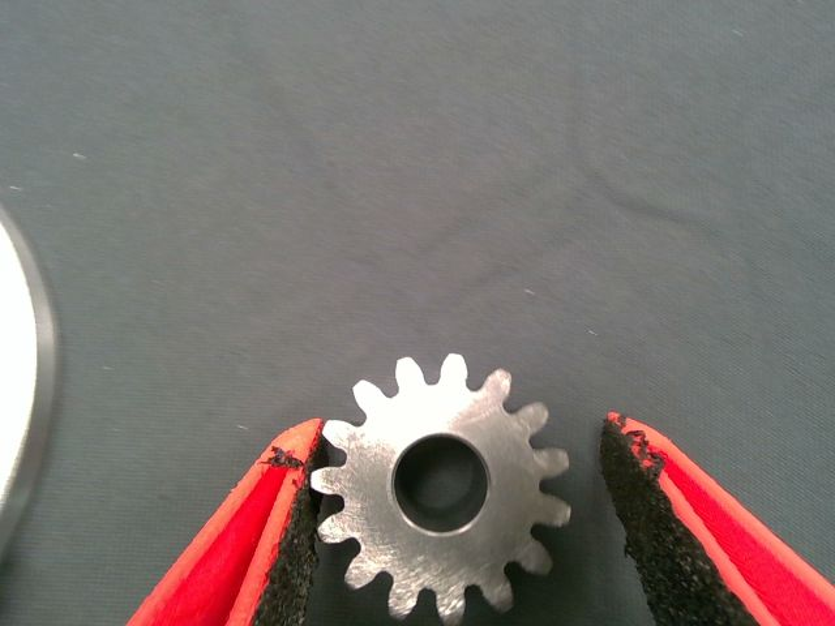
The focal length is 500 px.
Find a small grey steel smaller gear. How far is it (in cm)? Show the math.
Position in the image: (445, 561)
Edge pixels: (325, 493), (539, 487)
Apparent span = sqrt((539 - 325)**2 + (493 - 487)**2) = 214 px
True span ~ 3.3 cm
Depth = focal length * true span / apparent span = 500 * 3.3 / 214 = 7.7 cm
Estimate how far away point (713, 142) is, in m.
0.12
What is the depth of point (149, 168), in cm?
11.6
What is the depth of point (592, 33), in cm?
12.0
